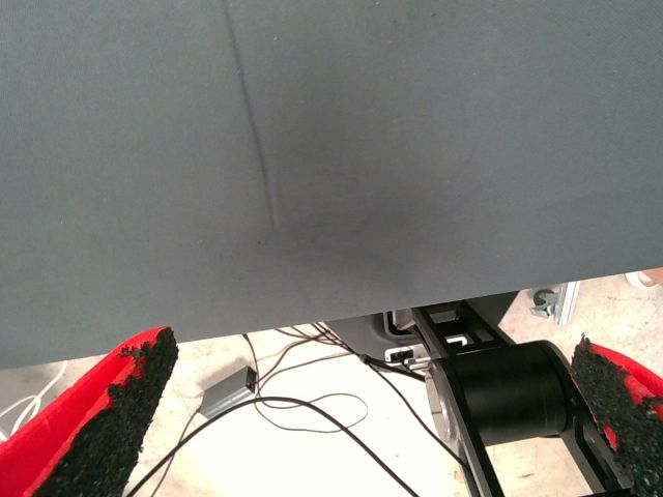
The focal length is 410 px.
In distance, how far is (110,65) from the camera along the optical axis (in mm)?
183

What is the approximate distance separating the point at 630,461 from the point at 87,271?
0.834 feet

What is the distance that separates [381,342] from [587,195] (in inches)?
30.57

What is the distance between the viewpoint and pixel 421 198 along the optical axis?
22.9 cm

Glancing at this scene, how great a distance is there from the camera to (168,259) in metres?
0.231

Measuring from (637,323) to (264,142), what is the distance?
1676 millimetres

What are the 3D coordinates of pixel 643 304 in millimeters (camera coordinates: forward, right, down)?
(1395, 1065, 178)

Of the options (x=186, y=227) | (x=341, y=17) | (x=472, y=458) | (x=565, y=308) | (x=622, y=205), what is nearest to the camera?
(x=341, y=17)

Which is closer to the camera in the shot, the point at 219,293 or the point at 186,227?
the point at 186,227

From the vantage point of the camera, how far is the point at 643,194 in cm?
24.2

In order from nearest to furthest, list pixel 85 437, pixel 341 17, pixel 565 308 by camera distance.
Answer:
pixel 85 437 < pixel 341 17 < pixel 565 308

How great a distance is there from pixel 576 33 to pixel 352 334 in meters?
0.836

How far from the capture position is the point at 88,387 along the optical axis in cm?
7.1

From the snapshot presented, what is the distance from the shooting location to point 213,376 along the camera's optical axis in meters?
1.221

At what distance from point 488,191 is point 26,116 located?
0.239 meters

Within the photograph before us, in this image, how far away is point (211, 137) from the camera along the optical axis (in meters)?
0.202

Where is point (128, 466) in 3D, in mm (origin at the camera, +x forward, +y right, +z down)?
(76, -40, 41)

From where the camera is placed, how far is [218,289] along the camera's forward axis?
24.4 centimetres

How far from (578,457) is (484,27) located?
486mm

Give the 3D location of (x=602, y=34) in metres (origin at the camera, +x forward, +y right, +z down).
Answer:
(0.198, 0.130, -0.108)

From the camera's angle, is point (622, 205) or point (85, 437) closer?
point (85, 437)

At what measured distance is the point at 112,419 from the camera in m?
0.069

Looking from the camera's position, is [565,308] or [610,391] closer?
[610,391]
